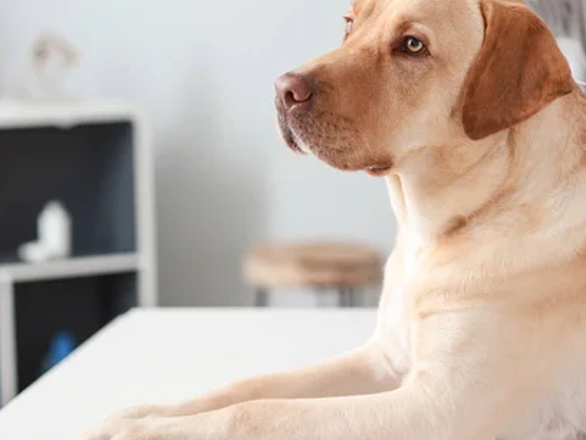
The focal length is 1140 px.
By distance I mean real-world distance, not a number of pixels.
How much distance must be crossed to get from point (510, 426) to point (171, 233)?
321cm

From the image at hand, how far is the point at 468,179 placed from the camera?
137cm

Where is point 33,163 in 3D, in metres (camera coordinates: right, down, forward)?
(-0.91, -0.20, 4.02)

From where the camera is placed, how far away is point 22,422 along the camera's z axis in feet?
4.90

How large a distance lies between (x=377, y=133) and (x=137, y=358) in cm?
66

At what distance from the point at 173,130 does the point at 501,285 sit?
3164mm

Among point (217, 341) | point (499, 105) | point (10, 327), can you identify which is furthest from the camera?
point (10, 327)

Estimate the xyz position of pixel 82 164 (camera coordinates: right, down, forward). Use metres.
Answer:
(-0.76, -0.20, 4.13)

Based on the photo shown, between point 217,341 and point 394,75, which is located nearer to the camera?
point 394,75

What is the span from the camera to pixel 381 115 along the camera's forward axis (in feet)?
4.38

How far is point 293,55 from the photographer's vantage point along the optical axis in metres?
4.20

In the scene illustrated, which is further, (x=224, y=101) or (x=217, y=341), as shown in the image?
(x=224, y=101)

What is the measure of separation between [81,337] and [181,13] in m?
1.26

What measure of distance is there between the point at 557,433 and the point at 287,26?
299 centimetres

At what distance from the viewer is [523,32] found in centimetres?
131

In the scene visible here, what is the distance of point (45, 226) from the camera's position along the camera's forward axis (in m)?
3.93

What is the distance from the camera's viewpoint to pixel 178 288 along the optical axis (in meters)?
4.48

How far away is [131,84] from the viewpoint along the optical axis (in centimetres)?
439

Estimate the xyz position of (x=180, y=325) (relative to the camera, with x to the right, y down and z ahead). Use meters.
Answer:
(-0.20, 0.19, 2.02)

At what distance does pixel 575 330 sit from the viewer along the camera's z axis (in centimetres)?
134

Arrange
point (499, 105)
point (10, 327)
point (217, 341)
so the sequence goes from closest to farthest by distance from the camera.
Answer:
1. point (499, 105)
2. point (217, 341)
3. point (10, 327)

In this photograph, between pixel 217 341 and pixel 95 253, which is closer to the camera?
pixel 217 341

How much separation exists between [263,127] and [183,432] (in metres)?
3.03
